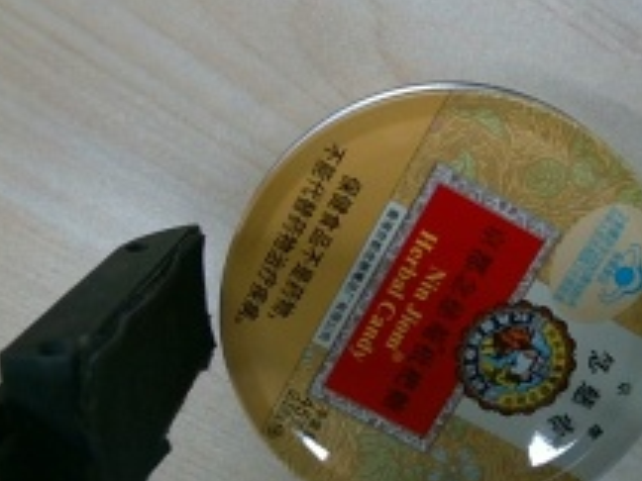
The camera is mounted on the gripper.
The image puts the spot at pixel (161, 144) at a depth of 11.9 centimetres.
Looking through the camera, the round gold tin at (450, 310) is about 9.5 centimetres away.
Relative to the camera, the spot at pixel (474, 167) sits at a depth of 9.0 centimetres.
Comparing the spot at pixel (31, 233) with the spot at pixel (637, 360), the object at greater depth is the spot at pixel (31, 233).
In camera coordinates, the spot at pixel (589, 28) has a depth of 10.6 centimetres.
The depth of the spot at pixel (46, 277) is 12.7 centimetres.
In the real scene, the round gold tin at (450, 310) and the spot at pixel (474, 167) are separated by 2.1 centimetres, point to point.
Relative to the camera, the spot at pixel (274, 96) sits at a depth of 11.5 centimetres.
